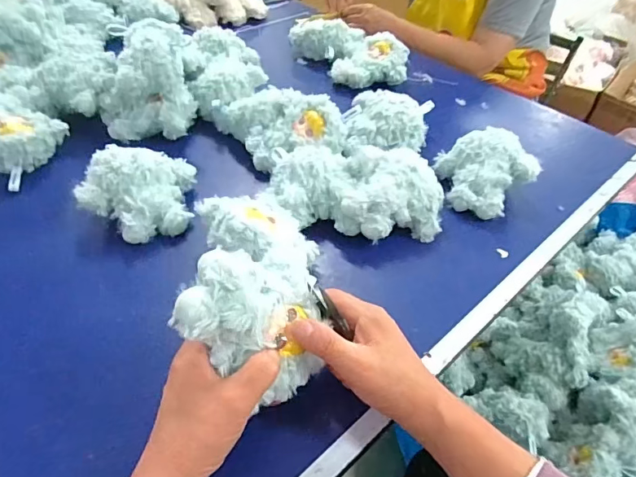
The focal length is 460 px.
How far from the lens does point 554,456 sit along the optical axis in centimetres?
75.9

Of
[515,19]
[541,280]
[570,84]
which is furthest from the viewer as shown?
[570,84]

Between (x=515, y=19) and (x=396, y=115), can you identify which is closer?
(x=396, y=115)

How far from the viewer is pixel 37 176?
0.604m

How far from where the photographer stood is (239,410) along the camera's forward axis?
0.307 m

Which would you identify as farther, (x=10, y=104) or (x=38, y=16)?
(x=38, y=16)

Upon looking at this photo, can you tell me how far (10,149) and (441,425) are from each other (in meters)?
0.578

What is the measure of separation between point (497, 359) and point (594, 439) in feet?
0.788

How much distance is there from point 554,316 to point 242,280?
30.08 inches

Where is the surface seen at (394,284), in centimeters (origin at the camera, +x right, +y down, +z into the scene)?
(8.6, 5.2, 52.0)

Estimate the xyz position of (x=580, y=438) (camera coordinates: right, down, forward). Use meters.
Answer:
(0.431, 0.329, 0.758)

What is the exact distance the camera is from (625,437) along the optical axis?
713 mm

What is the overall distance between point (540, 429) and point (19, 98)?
0.954 m

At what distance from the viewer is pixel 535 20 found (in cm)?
99.8

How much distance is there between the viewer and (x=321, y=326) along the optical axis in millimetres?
349

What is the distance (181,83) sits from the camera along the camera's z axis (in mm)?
666

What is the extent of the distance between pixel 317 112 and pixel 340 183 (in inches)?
4.99

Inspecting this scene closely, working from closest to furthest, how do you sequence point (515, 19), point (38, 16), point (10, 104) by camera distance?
point (10, 104)
point (38, 16)
point (515, 19)

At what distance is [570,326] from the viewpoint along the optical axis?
83.6cm

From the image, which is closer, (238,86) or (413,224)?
(413,224)

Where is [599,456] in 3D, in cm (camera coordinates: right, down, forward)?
(43.4, 33.6, 71.1)

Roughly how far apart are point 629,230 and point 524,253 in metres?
0.777

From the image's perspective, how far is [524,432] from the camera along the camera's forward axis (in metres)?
0.778
